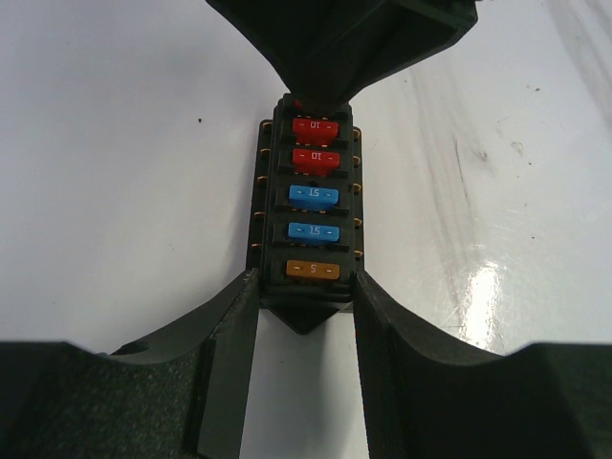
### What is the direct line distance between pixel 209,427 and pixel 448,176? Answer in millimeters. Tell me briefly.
approx 168 millimetres

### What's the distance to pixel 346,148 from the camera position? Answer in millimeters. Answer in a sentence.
It's roughly 161 millimetres from the lens.

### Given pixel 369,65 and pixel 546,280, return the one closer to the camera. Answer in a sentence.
That would be pixel 369,65.

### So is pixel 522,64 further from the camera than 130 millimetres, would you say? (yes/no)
Yes

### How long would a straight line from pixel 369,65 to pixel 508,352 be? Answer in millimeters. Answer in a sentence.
The distance is about 137 millimetres.

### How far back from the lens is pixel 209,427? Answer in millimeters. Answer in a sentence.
It's roughly 76 millimetres from the lens.

